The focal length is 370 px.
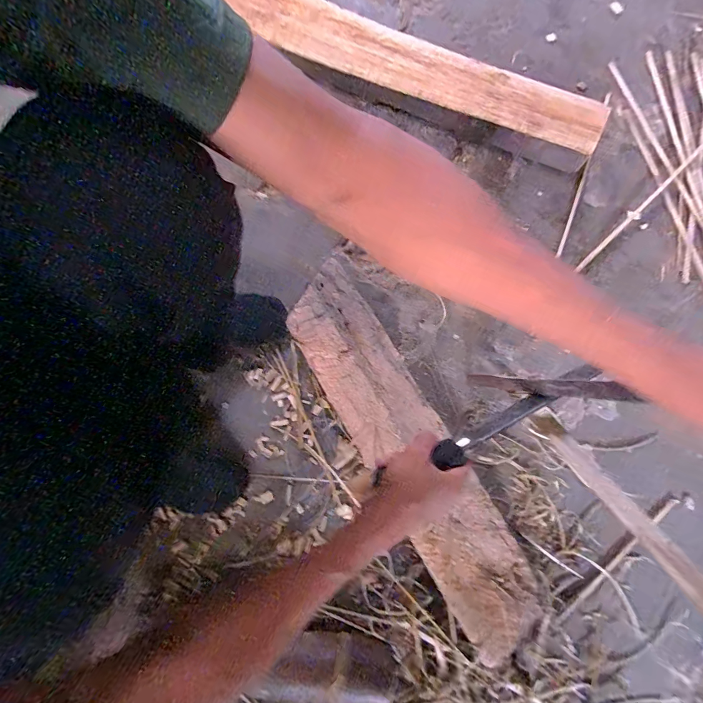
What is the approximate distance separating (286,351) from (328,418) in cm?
12.2

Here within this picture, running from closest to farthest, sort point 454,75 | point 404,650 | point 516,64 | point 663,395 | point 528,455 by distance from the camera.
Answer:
point 663,395
point 404,650
point 528,455
point 454,75
point 516,64

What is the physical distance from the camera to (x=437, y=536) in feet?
1.584

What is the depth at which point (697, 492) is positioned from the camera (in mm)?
536

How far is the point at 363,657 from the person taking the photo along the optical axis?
0.463 m

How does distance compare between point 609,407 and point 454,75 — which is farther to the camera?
point 454,75

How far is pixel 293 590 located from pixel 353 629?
92mm

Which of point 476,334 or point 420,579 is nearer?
point 420,579

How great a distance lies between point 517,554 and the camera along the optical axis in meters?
0.488

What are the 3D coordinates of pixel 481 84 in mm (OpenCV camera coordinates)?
(217, -445, 623)

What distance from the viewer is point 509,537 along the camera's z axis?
491mm

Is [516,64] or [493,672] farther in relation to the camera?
[516,64]

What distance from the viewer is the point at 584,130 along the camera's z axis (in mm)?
599

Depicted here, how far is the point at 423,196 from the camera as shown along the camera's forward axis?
9.11 inches

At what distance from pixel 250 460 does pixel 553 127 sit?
705mm

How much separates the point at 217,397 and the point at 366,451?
0.786 feet

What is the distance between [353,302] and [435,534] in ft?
1.094

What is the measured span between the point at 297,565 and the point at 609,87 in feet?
3.174

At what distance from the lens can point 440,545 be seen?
48.1 centimetres

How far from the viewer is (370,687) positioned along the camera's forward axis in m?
0.444

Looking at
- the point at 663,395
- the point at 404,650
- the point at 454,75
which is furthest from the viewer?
the point at 454,75

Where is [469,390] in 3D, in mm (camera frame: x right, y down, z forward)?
(181, 60, 566)

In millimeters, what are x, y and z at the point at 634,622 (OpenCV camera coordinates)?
(386, 371, 501)
